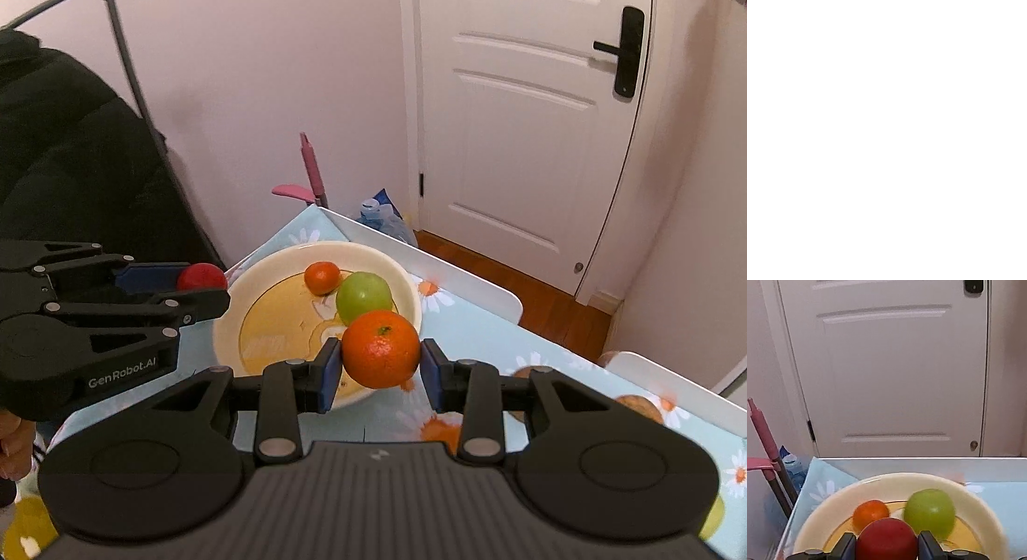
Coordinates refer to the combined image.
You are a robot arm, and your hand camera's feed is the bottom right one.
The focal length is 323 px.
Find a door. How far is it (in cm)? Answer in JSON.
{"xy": [888, 310], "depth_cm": 105.7}
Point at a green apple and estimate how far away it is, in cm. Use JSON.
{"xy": [930, 512], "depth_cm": 29.9}
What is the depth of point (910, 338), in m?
1.118
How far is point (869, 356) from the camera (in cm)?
118.4
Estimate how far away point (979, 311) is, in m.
1.016
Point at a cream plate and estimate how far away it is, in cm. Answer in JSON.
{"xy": [983, 514], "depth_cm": 31.1}
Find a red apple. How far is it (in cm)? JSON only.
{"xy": [887, 547], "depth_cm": 14.2}
